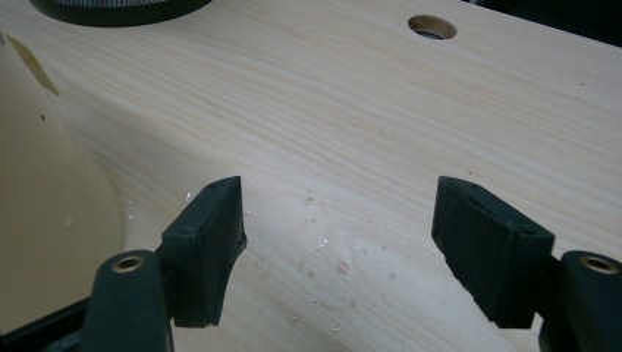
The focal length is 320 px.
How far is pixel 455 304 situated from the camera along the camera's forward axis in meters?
0.154

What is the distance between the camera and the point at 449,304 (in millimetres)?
154

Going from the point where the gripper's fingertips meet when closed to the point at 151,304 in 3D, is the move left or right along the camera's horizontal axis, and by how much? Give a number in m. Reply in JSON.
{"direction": "left", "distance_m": 0.036}

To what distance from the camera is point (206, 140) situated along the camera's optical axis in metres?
0.208

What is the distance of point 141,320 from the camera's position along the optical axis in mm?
51

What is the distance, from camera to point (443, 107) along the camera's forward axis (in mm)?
245

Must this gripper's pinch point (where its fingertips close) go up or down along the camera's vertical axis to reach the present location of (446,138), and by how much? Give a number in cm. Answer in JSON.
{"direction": "up", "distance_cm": 3.3}

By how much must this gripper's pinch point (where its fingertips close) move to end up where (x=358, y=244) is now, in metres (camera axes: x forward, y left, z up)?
(0.058, -0.017, -0.030)

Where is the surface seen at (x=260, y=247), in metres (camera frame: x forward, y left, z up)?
(0.165, 0.026, -0.037)

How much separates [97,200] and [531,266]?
163 millimetres

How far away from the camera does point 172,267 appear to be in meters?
0.068

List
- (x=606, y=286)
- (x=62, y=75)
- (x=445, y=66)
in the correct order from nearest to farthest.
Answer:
(x=606, y=286)
(x=62, y=75)
(x=445, y=66)

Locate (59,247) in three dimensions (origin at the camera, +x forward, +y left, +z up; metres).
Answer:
(0.119, 0.095, -0.027)

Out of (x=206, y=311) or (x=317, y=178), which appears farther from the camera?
(x=317, y=178)

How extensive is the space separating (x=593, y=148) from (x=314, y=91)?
208 millimetres

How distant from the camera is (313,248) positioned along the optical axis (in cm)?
16.7

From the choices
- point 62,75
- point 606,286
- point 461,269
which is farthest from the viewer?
point 62,75

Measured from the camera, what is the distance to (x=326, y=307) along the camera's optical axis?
14.9 cm

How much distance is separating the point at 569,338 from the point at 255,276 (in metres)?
0.123

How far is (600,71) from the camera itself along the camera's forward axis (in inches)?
11.63

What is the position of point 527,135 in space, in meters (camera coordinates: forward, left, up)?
(0.234, -0.160, 0.030)

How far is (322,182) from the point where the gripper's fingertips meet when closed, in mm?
81

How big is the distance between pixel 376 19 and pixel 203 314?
0.330m

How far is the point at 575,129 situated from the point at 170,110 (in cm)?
30.1

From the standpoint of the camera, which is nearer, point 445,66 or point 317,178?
point 317,178

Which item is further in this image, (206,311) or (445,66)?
(445,66)

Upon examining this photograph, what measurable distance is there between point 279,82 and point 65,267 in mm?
183
